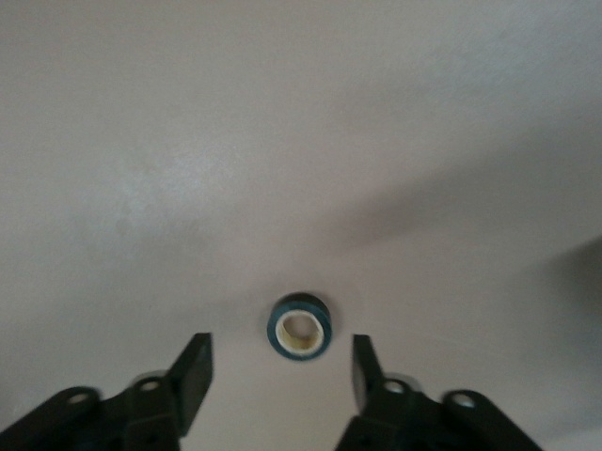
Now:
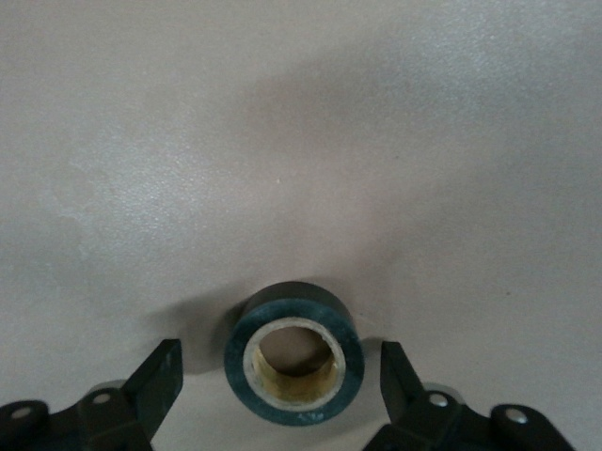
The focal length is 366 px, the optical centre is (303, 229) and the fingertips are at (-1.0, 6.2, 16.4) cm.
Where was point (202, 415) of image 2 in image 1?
[255, 353]
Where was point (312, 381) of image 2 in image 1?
[307, 340]
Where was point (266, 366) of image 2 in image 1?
[285, 332]
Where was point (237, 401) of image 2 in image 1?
[271, 347]
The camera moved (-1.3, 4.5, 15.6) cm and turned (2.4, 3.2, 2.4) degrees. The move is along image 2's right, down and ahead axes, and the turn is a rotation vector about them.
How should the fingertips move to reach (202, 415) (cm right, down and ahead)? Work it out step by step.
Same point in image 1: (255, 353)
Lens distortion: small
Corrected for the turn = (255, 353) rotated by (-2.4, -3.2, -2.4) degrees = (239, 374)
Shift in y = 374 − 415 = -41 px
Pixels from centre = 374 − 229 = 145 px
Depth = (focal length × move down − pixels from centre × move ahead) ÷ shift = (366 × 4.5 − 145 × 15.6) ÷ (-41) = (1647 − 2262) ÷ (-41) = -615 ÷ (-41) = 15.0 cm
Right of the camera ≈ -4.2 cm
Down from the camera ≈ 7.8 cm
From the fingertips = (right, down, depth) − fingertips = (-4.2, 7.8, 15.0) − (-1.0, 6.2, 16.4) = (-3.2, 1.6, -1.4) cm
Would closing now pinch that exact spot? maybe
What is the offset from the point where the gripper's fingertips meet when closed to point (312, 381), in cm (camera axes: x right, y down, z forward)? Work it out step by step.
Same point in image 1: (307, 340)
Lens distortion: small
Corrected for the turn = (307, 340) rotated by (-2.4, -3.2, -2.4) degrees = (292, 357)
Shift in y = 357 − 381 = -24 px
Pixels from centre = 357 − 229 = 128 px
Depth = (focal length × move down − pixels from centre × move ahead) ÷ shift = (366 × 4.5 − 128 × 15.6) ÷ (-24) = (1647 − 1996.8) ÷ (-24) = -349.8 ÷ (-24) = 14.6 cm
Right of the camera = (x − centre x) × depth ÷ focal length = (312 − 303) × 14.6 ÷ 366 = 0.4 cm
Down from the camera = (y − centre y) × depth ÷ focal length = (381 − 229) × 14.6 ÷ 366 = 6.1 cm
From the fingertips = (right, down, depth) − fingertips = (0.4, 6.1, 14.6) − (-1.0, 6.2, 16.4) = (1.4, -0.1, -1.8) cm
Would closing now pinch that exact spot? yes
